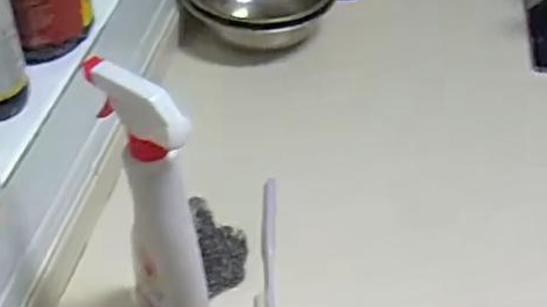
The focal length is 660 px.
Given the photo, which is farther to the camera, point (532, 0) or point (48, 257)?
point (532, 0)

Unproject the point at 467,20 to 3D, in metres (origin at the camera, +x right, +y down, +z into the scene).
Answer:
(0.349, -0.239, 1.231)

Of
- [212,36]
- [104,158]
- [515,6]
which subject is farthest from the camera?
[515,6]

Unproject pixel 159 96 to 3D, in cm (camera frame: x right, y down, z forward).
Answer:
(-7.5, -3.7, 43.3)

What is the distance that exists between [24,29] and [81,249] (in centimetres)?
25.5

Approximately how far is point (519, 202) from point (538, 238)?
0.06 metres

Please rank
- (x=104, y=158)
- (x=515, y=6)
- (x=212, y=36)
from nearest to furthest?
1. (x=104, y=158)
2. (x=212, y=36)
3. (x=515, y=6)

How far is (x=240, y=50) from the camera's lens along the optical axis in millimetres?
1000

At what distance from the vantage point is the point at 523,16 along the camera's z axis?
122.7 cm

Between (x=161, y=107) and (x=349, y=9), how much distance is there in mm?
752

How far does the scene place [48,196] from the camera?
2.334ft

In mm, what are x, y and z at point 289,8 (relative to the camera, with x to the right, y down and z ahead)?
(25, -244, 1139)

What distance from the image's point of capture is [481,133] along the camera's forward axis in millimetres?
1111

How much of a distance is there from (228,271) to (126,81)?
305 mm

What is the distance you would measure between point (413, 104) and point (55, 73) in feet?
2.41

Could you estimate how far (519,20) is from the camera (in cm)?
121.2

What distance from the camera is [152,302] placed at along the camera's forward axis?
1.863ft

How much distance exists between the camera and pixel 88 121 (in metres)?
0.69

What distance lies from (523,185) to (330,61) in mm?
372

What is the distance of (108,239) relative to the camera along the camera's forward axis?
2.508 ft

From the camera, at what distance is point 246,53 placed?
1001 mm

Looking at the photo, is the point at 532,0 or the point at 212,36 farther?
the point at 532,0

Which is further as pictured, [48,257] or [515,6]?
[515,6]
